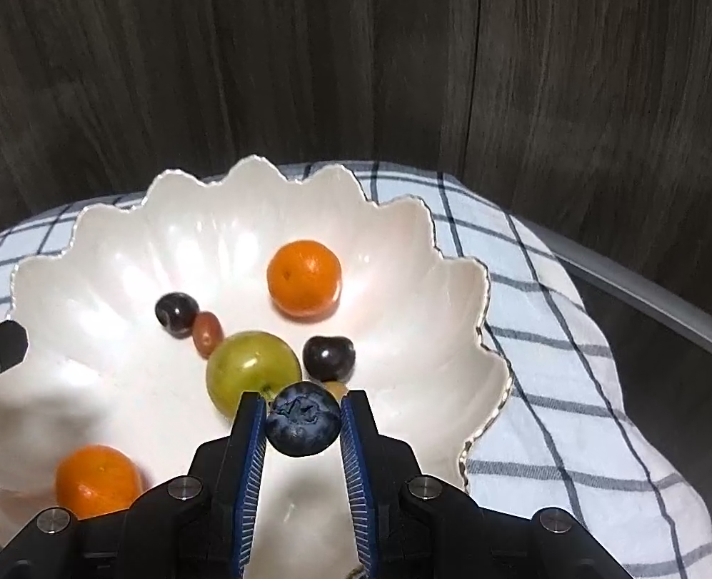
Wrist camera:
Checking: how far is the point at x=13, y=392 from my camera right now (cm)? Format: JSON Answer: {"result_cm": 18.8}
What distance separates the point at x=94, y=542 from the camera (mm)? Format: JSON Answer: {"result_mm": 59}
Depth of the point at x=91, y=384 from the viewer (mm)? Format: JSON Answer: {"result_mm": 232}
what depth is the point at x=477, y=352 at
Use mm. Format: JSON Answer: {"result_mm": 197}
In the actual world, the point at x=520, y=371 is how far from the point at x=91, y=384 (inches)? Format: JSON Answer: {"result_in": 10.3}
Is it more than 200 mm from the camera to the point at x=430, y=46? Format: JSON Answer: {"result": true}
